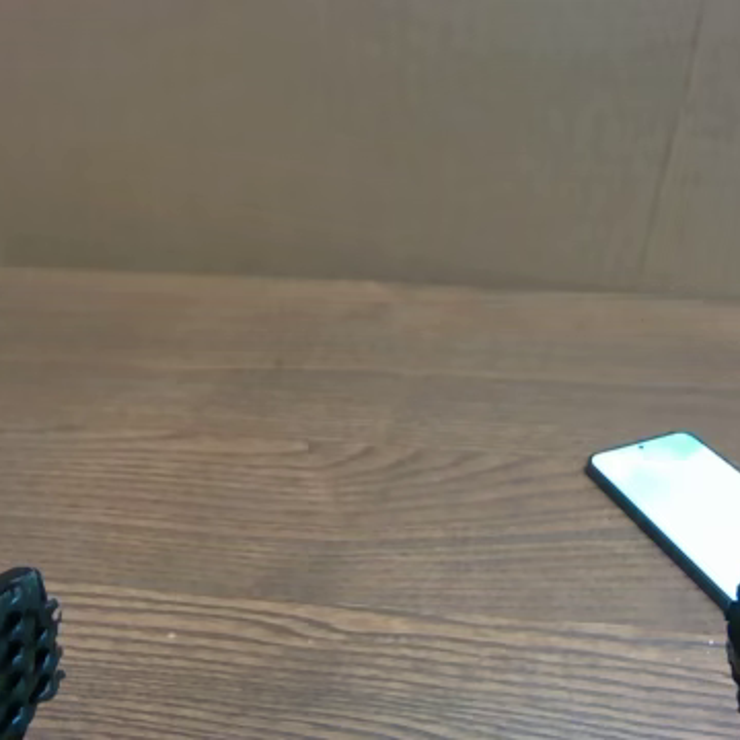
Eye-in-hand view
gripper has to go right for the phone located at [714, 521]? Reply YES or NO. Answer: YES
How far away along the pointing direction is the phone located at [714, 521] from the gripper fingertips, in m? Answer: approx. 0.199 m
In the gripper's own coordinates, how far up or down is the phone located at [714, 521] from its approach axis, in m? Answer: down by 0.144 m
